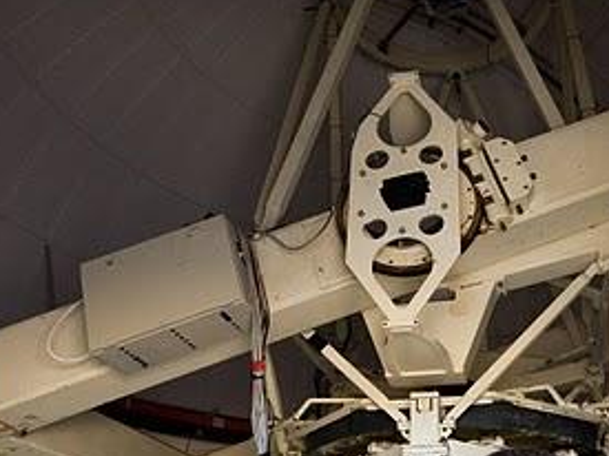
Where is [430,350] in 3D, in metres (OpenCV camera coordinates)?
(0.63, 0.61, 3.48)

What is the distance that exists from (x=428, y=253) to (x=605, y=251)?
87 centimetres

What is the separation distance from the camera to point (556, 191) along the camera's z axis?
311cm

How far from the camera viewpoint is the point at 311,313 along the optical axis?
3.49 meters

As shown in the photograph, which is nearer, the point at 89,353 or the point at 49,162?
the point at 89,353

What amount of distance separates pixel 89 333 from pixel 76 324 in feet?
0.86

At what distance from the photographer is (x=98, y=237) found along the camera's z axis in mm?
5785

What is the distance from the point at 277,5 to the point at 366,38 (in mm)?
775

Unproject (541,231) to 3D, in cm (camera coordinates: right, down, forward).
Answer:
(110, 1, 323)

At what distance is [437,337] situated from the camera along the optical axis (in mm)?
3421

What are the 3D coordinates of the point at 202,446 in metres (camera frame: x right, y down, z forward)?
(-0.86, 1.90, 6.35)

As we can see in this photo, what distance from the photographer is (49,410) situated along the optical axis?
369 centimetres

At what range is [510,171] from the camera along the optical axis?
3.19m

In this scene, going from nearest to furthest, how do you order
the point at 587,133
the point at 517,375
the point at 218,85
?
the point at 587,133, the point at 517,375, the point at 218,85

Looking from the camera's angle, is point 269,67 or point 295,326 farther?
point 269,67

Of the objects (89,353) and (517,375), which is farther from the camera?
(517,375)

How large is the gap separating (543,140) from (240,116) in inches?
125

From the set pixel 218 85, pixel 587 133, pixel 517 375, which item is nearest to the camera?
pixel 587 133

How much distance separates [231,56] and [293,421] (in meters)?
2.94

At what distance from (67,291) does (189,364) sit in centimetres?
227

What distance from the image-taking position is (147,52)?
543cm

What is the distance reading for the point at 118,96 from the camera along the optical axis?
5454mm

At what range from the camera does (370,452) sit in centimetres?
367
